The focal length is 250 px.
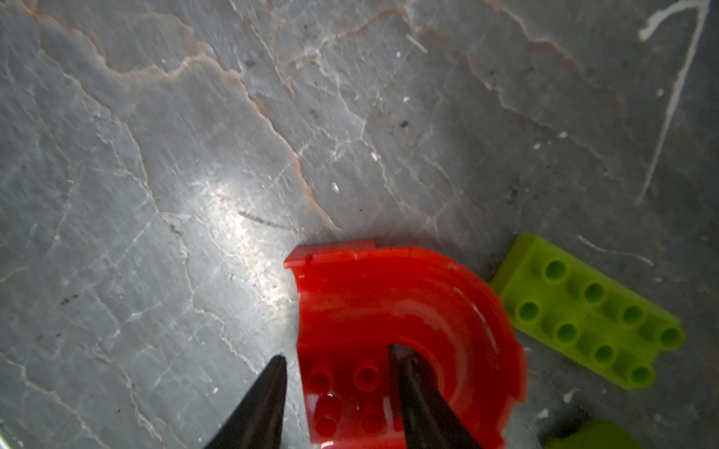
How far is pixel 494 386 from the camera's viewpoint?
0.095m

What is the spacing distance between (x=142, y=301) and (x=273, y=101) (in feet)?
0.317

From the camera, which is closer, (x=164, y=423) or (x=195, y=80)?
(x=195, y=80)

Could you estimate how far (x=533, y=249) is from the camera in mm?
91

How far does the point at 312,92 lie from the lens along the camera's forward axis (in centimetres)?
9.4

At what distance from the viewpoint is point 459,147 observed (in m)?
0.095

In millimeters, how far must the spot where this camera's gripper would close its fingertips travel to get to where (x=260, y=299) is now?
42

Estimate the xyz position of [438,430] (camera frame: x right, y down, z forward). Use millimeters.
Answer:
(25, 52, 67)

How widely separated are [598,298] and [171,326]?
0.168 metres

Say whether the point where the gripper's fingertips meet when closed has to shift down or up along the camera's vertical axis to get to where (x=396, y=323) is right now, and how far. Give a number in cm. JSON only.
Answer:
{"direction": "up", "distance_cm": 1.7}

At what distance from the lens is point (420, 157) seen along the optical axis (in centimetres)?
9.6

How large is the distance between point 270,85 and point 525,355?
0.147 metres

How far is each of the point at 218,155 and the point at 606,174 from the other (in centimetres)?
14.8

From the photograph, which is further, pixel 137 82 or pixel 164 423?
pixel 164 423

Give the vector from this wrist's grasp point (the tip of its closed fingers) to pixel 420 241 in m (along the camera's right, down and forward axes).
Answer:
(0.032, -0.044, 0.007)

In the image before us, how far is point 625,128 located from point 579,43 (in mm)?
34

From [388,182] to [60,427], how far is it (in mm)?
186

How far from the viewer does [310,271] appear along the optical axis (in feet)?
0.295

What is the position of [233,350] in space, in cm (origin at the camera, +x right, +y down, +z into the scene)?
(-4.8, 5.2, 11.0)

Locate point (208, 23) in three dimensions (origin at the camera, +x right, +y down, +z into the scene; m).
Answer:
(-0.049, -0.069, 0.092)

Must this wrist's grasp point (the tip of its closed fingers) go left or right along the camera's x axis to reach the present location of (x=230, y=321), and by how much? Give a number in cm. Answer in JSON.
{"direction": "left", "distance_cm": 4.8}

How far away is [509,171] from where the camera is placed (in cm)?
9.6

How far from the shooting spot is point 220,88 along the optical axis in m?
0.095

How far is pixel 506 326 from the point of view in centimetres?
8.8
